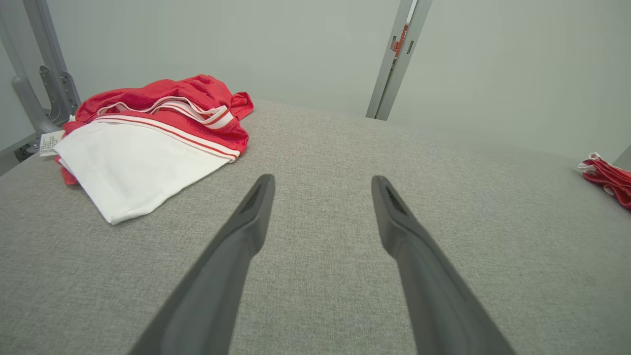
point x=111, y=118 camera depth: 25.3 cm
point x=81, y=168 camera depth: 20.8 cm
point x=90, y=166 camera depth: 21.3 cm
point x=193, y=97 camera depth: 31.3 cm
point x=171, y=190 camera depth: 22.7 cm
point x=198, y=213 camera depth: 21.7 cm
